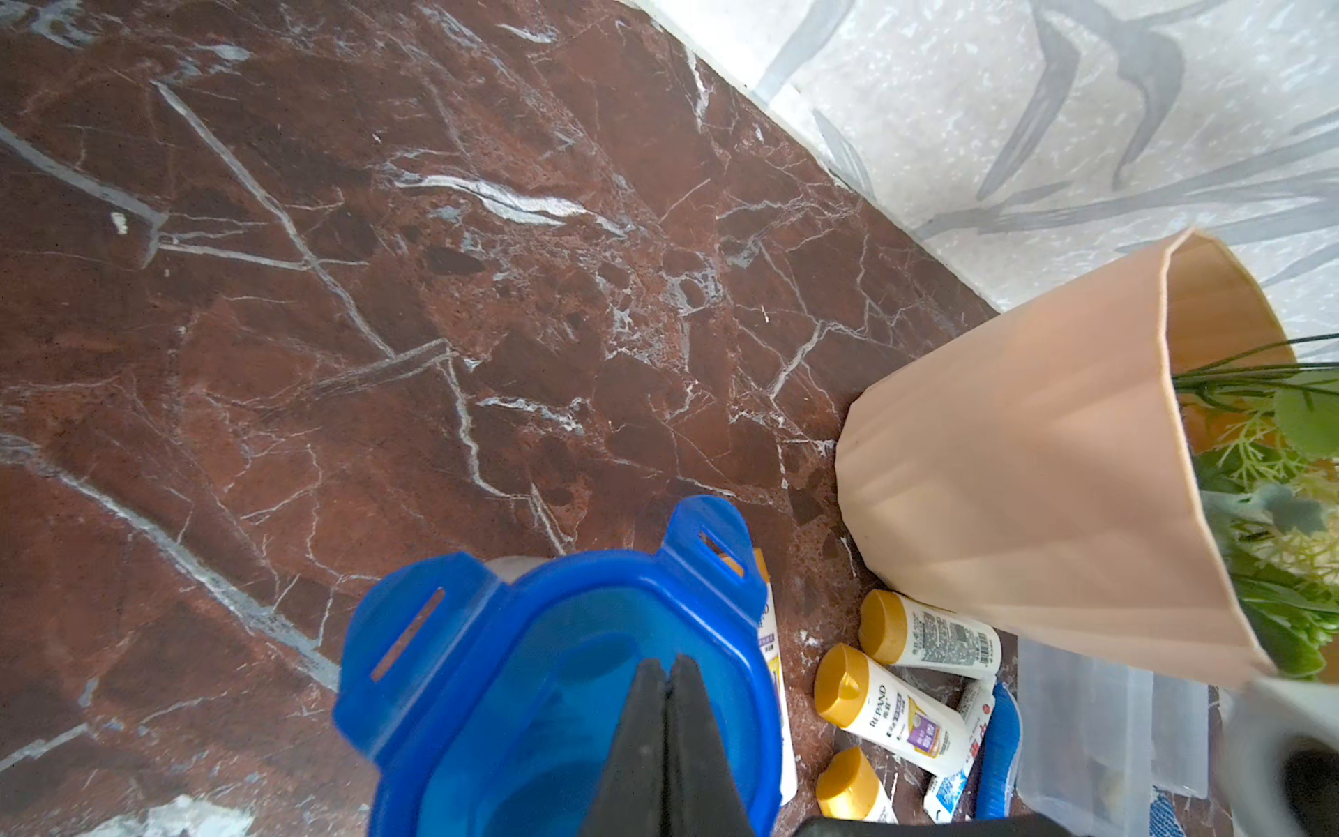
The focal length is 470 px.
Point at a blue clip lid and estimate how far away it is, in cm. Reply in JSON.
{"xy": [439, 702], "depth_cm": 8.5}
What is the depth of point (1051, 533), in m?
0.202
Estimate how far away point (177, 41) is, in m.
0.208
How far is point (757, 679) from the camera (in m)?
0.107
